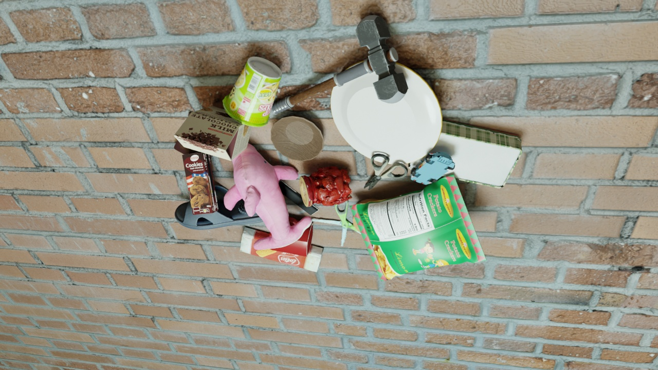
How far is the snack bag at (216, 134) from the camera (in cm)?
93.0
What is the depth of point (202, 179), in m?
1.077
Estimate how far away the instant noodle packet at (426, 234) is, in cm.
103.8
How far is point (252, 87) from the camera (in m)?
0.873
